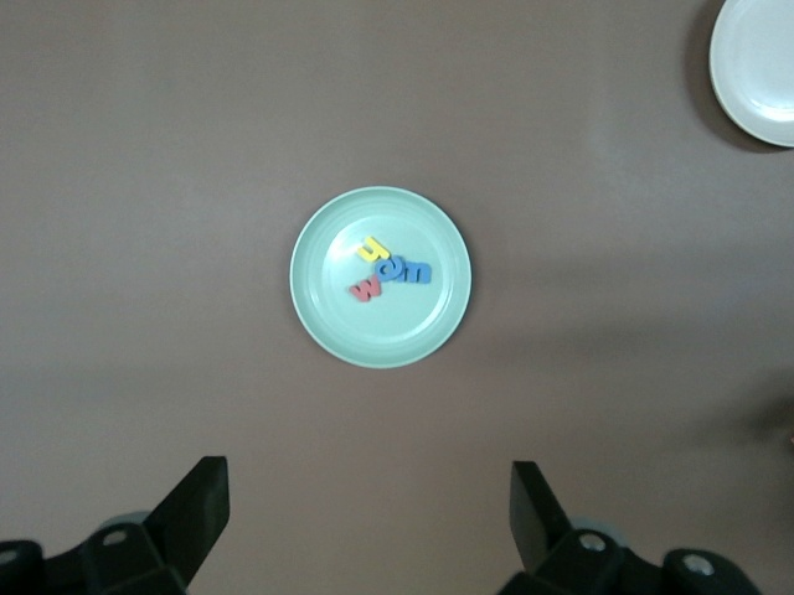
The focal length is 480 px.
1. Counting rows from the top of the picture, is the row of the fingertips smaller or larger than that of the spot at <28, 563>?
The row number is smaller for the fingertips.
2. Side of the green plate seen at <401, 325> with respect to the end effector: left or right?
Right.
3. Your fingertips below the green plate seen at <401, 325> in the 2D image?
Yes.
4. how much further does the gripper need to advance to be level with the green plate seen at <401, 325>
390 millimeters more.
